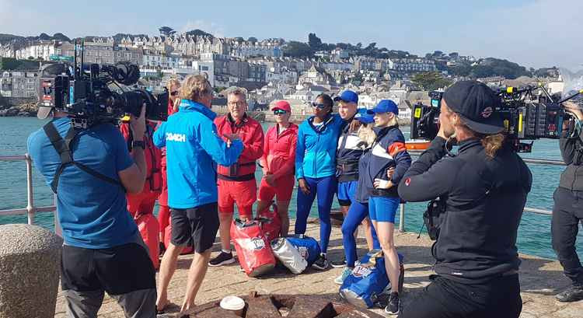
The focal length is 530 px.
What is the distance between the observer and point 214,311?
3137mm

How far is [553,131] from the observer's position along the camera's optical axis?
3.26 meters

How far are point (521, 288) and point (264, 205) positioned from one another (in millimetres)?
2818

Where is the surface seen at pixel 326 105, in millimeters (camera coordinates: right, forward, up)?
(384, 5805, 582)

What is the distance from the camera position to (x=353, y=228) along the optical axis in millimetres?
5043

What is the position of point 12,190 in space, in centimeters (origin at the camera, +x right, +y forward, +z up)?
(-993, 1906, -111)

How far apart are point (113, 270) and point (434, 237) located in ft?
5.64

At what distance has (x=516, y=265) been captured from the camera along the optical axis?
8.45 feet

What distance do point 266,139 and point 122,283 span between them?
3533 mm

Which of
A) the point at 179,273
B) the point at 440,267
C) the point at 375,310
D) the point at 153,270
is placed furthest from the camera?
the point at 179,273

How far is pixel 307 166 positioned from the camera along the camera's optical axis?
5.80m

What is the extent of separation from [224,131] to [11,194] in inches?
606

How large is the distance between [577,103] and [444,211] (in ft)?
8.11

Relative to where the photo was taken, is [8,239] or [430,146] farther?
[8,239]

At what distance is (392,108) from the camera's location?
187 inches

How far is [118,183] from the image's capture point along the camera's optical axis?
9.73 ft

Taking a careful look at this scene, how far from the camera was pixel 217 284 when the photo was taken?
16.5 ft

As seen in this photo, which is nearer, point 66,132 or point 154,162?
point 66,132

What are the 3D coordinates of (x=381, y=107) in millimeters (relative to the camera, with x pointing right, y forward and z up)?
(796, 4738, 455)

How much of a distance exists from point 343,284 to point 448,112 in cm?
247

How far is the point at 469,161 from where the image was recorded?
2.45m

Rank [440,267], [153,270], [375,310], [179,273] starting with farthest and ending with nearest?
1. [179,273]
2. [375,310]
3. [153,270]
4. [440,267]
